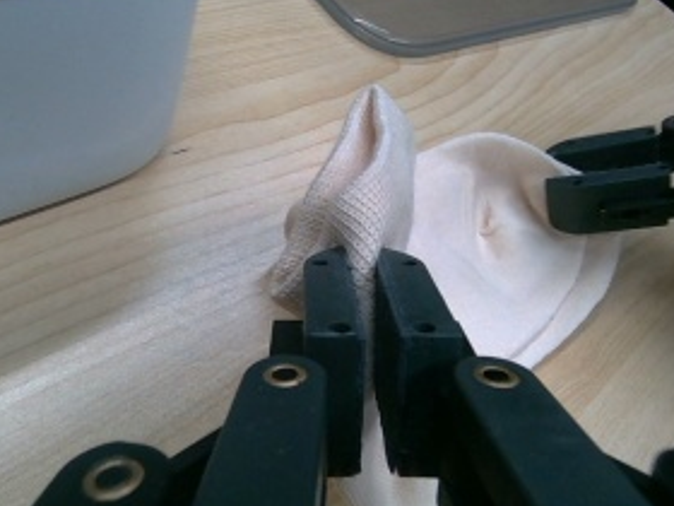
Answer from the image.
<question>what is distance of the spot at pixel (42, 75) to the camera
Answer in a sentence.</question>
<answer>In camera coordinates, the spot at pixel (42, 75) has a depth of 0.111 m.</answer>
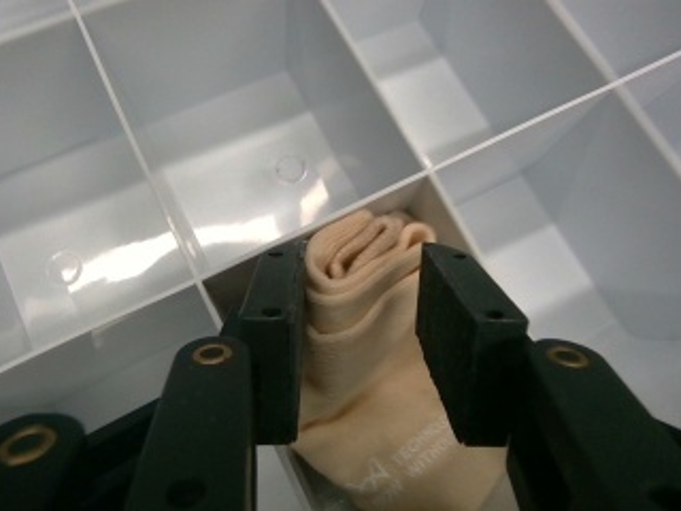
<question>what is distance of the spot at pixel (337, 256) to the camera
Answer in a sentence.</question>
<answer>In camera coordinates, the spot at pixel (337, 256) has a depth of 0.097 m.</answer>
